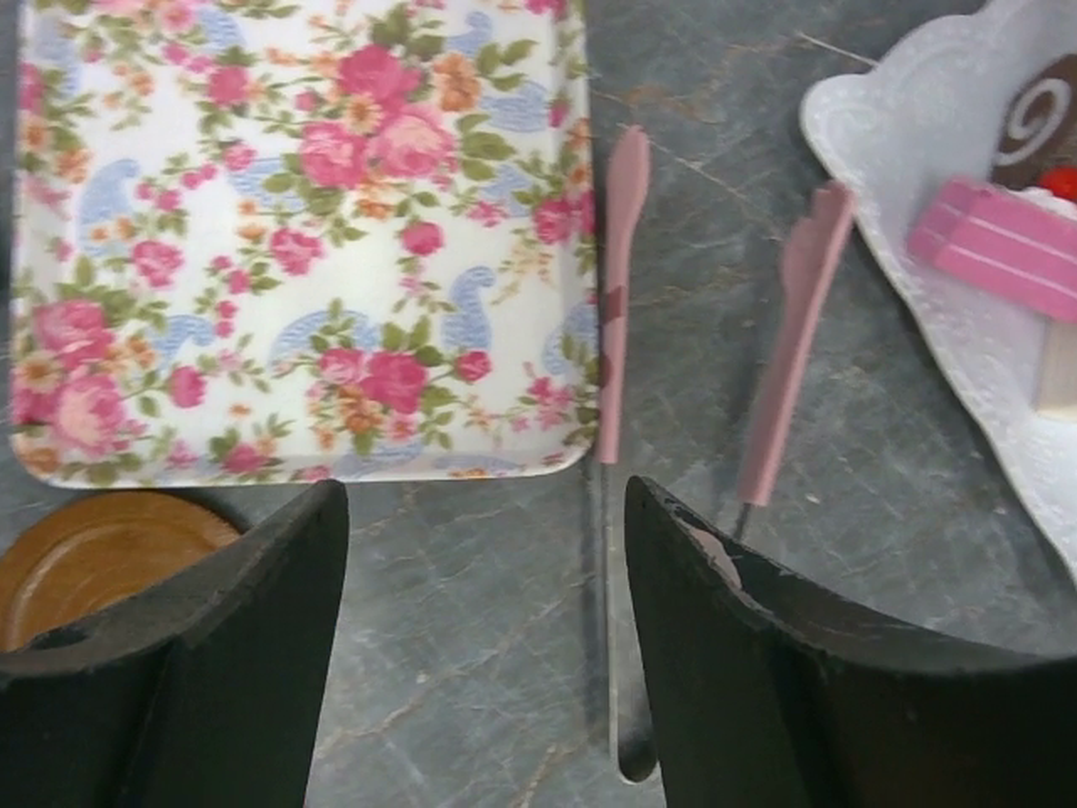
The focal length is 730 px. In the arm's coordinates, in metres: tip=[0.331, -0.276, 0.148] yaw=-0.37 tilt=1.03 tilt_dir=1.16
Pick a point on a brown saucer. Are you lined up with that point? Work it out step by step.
Brown saucer: at (116, 539)
Spot straight below the gripper: (467, 503)
Error right in the image ≈ -0.126 m
Error up in the image ≈ -0.011 m
Image right, in the arm's axes = (cos(yaw), sin(yaw)) = (cos(-0.37), sin(-0.37)) = (0.932, -0.362)
Image up, in the arm's axes = (-sin(yaw), cos(yaw)) = (0.362, 0.932)
Move = error right × image right + error up × image up = -0.126 × (0.932, -0.362) + (-0.011) × (0.362, 0.932) = (-0.121, 0.035) m
Goal = tip + move = (0.331, -0.276) + (-0.121, 0.035) = (0.210, -0.241) m
Distance to move = √((-0.121)² + 0.035²) = 0.126 m
Lined up (within 0.02 m)? 0.126 ≥ 0.02, so no
